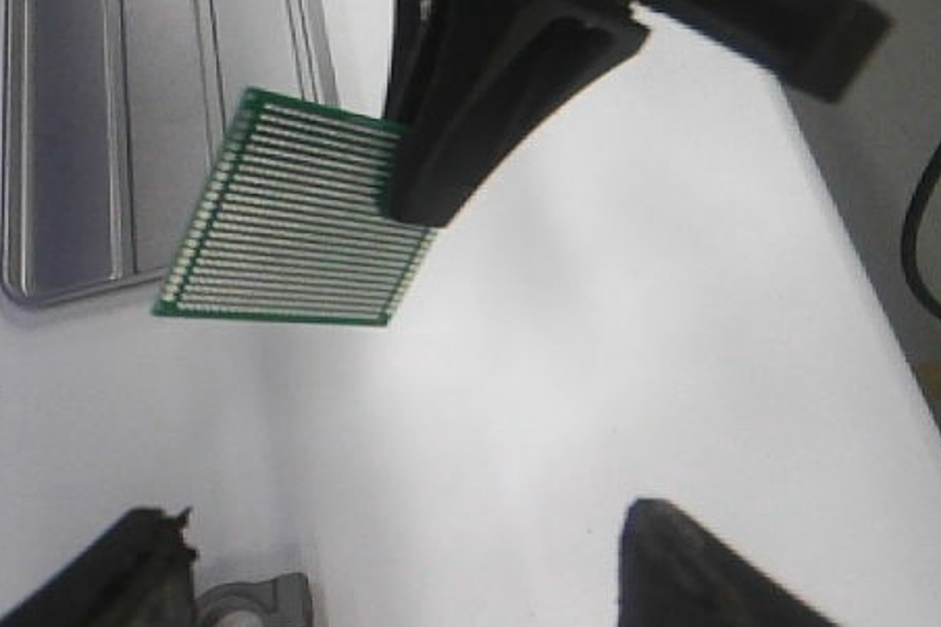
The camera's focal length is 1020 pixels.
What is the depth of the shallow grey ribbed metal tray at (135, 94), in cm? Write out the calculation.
Actual size ≈ 15.5 cm
Endpoints: (7, 94), (334, 94)
Size in the image = 334 - 7 = 327 px
Distance = focal length * actual size / size in the image = 1020 * 15.5 / 327 = 48.3 cm
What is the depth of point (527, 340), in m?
0.380
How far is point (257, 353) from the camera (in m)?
0.399
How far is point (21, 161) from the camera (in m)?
0.459
